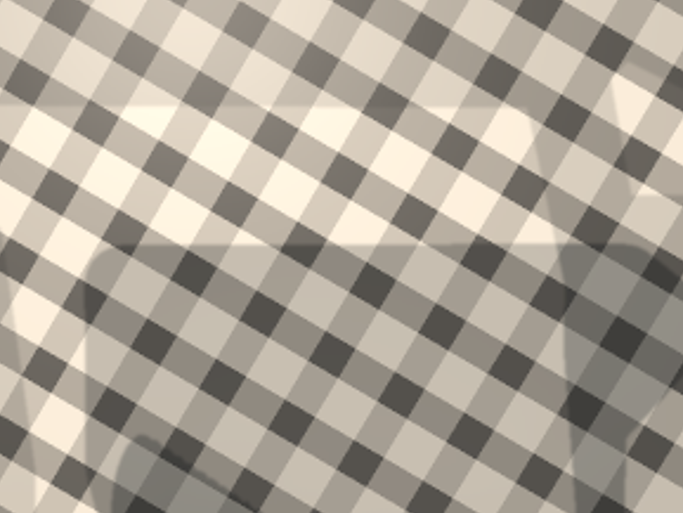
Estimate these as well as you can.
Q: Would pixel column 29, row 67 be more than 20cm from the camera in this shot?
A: No
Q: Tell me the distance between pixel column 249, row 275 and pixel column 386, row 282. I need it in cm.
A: 1.9
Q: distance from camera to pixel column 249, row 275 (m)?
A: 0.161
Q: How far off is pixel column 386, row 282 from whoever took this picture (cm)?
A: 16.3
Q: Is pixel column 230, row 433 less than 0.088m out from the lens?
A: No
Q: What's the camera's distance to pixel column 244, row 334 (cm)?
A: 16.2
